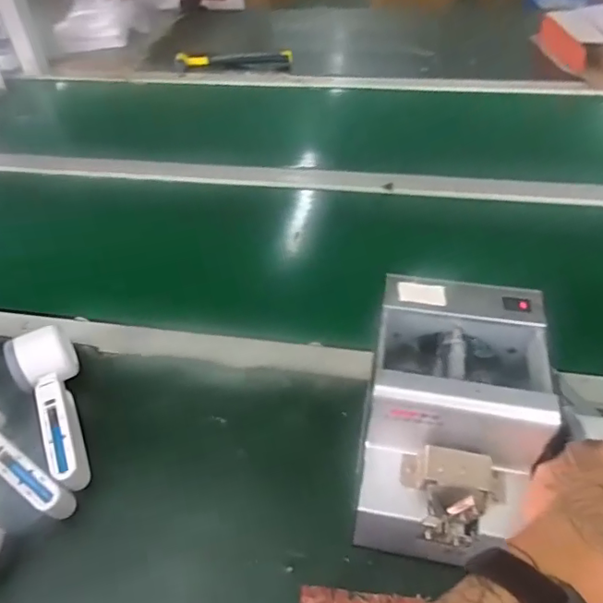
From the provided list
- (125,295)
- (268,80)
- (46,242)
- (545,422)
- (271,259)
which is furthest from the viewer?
(271,259)

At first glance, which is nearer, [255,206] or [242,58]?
[242,58]

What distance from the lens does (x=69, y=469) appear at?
1.443ft

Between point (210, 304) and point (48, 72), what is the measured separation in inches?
29.32

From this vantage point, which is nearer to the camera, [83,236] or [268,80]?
[268,80]

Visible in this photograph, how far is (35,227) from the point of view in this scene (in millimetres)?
1291

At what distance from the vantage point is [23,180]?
125.5cm

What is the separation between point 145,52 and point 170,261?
578 millimetres

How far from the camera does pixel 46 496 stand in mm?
427

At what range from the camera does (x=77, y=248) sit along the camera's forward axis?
1364mm

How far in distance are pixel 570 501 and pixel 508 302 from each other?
0.496 feet

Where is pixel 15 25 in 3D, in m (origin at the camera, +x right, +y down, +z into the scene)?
(-0.566, -0.546, 1.009)

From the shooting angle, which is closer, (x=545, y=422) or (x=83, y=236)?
(x=545, y=422)

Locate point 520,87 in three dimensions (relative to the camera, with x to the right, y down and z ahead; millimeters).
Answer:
(439, -430, 1079)

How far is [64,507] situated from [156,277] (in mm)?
1099

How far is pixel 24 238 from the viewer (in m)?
1.276

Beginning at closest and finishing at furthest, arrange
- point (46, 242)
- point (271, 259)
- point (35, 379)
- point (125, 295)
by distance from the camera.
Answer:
point (35, 379)
point (46, 242)
point (125, 295)
point (271, 259)

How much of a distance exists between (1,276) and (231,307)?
651 millimetres

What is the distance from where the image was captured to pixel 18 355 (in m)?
0.490

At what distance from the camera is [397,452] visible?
0.398 meters

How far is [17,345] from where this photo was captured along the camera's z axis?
49.3 cm

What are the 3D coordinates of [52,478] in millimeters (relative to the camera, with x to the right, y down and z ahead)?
(-214, 153, 434)
